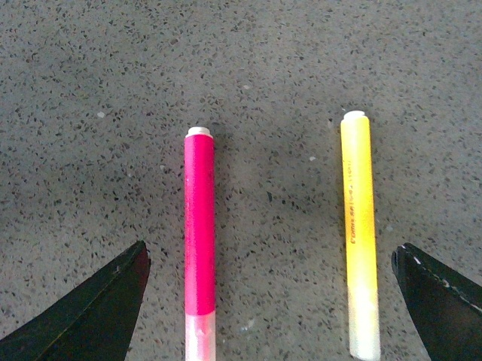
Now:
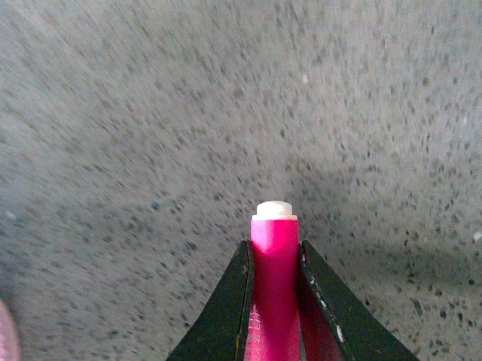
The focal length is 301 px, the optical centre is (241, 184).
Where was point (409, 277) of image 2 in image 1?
[268, 179]
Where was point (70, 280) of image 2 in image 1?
[24, 162]
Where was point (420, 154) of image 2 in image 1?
[289, 105]
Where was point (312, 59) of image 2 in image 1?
[231, 28]
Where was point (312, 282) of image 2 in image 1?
on the gripper
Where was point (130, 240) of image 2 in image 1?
[78, 137]
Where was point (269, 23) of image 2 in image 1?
out of view
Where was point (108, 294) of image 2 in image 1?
[56, 174]
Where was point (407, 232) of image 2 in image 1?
[272, 152]
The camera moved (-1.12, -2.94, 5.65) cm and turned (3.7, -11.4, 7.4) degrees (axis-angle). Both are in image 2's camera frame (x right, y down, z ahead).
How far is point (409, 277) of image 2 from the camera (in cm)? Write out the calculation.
Same point in image 1: (268, 179)
Lens distortion: small
Corrected for the turn = (268, 179) rotated by (-3.7, 11.4, -7.4) degrees = (331, 191)
Disparity in y = 191 - 277 = -86 px
Pixels from centre = 191 - 184 = 7 px
Depth = (focal length · move down - pixels from centre · move ahead) / disparity = (301 · (-2.94) - 7 · 5.65) / (-86) = (-884.94 - 39.55) / (-86) = -924.49 / (-86) = 10.7 cm
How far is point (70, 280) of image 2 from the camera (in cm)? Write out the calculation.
Same point in image 1: (24, 162)
Lens distortion: small
Corrected for the turn = (24, 162) rotated by (-3.7, 11.4, -7.4) degrees = (105, 204)
Disparity in y = 204 - 280 = -76 px
Pixels from centre = 204 - 184 = 20 px
Depth = (focal length · move down - pixels from centre · move ahead) / disparity = (301 · (-2.94) - 20 · 5.65) / (-76) = (-884.94 - 113) / (-76) = -997.94 / (-76) = 13.1 cm
